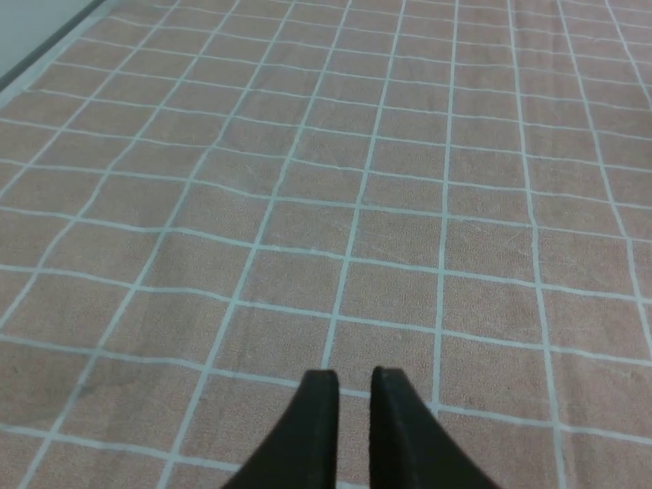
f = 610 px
i need the depth for the spot at (56,151)
I need it in millimeters.

362

Which one's further back, the spot at (323,83) or the spot at (545,432)?

spot at (323,83)

Estimate, in the real 3D scene, the distance from the spot at (373,360) to the spot at (56,151). I need it in millimeters.

229

the depth at the spot at (135,354)? I need it in millimeters.

258

From the camera, how far is the spot at (528,428)? I need it in millimeters.

240

Guess how far the spot at (373,360) is from the lens. I need it in millimeters.

261

Could you tell me how far apart the spot at (323,83) and the spot at (135,354) really are? I need it in millimeters.

254

